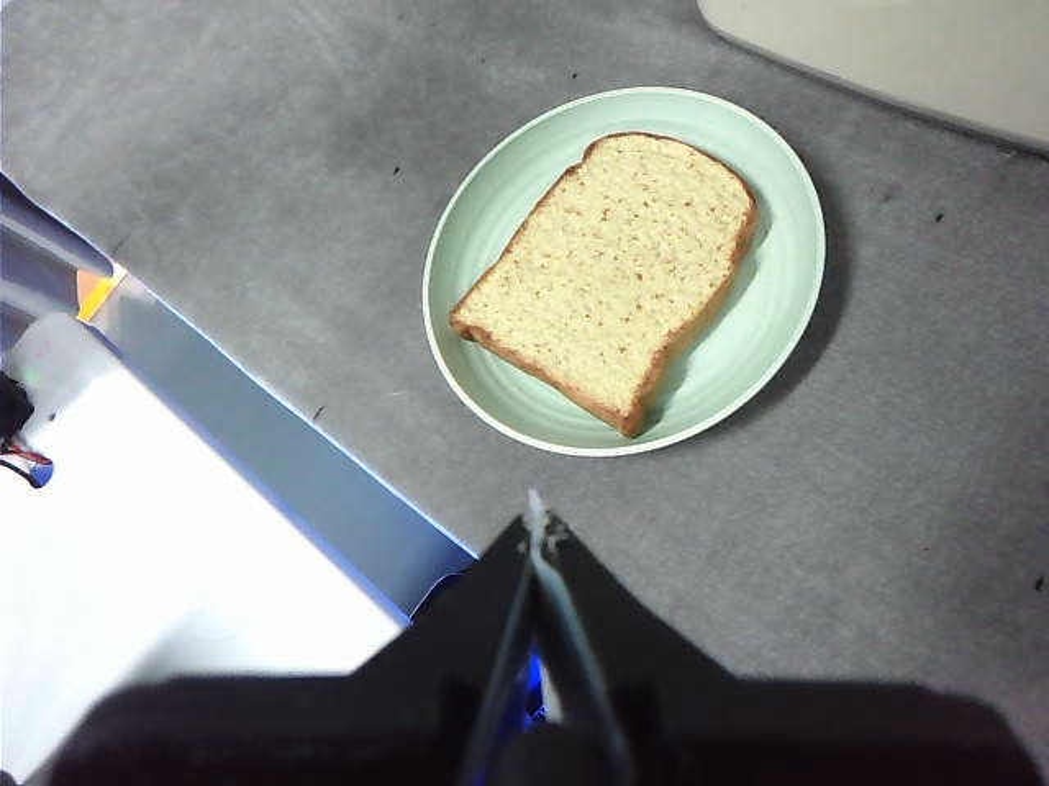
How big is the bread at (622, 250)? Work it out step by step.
Actual size ≈ 13.9 cm
Edges: (541, 379), (688, 146)
Apparent size = √((688 − 541)² + (379 − 146)²) = 275 px
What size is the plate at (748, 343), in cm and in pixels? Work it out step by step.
Actual size ≈ 19.4 cm
Edges: (447, 378), (802, 165)
Apparent size = √((802 − 447)² + (378 − 165)²) = 414 px
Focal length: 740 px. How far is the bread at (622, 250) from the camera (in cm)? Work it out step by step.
Depth = focal length × actual size ÷ apparent size = 740 × 13.9 ÷ 275 = 37.4 cm
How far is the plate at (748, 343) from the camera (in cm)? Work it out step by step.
Depth = focal length × actual size ÷ apparent size = 740 × 19.4 ÷ 414 = 34.7 cm
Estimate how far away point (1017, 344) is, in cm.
31.1
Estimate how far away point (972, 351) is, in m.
0.315
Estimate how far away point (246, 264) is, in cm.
46.5
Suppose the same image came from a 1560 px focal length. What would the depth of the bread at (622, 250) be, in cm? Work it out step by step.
Depth = focal length × actual size ÷ apparent size = 1560 × 13.9 ÷ 275 = 78.9 cm
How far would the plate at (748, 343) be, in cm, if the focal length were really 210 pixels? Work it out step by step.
Depth = focal length × actual size ÷ apparent size = 210 × 19.4 ÷ 414 = 9.8 cm
